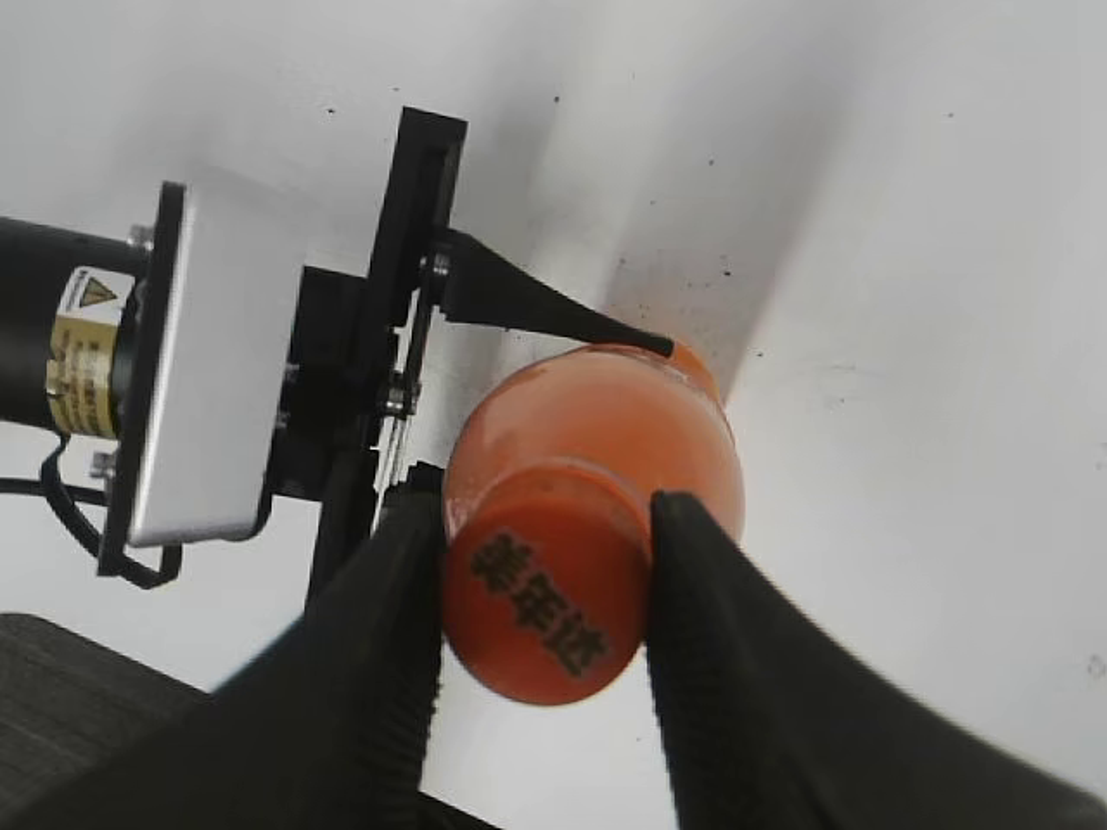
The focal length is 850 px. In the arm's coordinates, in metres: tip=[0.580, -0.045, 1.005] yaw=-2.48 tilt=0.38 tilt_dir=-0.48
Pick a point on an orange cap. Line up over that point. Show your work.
Orange cap: at (545, 597)
Spot straight below the gripper: (549, 561)
Gap right in the image: about 0.001 m
Gap up in the image: about -0.002 m
Image right, in the arm's axes = (cos(yaw), sin(yaw)) = (cos(-2.48), sin(-2.48)) = (-0.789, -0.614)
Image up, in the arm's axes = (-sin(yaw), cos(yaw)) = (0.614, -0.789)
Move = gap right * image right + gap up * image up = 0.001 * (-0.789, -0.614) + (-0.002) * (0.614, -0.789) = (-0.002, 0.001) m
Goal = tip + move = (0.580, -0.045) + (-0.002, 0.001) = (0.578, -0.044) m
Length of the move = sqrt((-0.002)^2 + 0.001^2) = 0.002 m
Lined up before the move (within 0.02 m)? 0.002 < 0.02, so yes
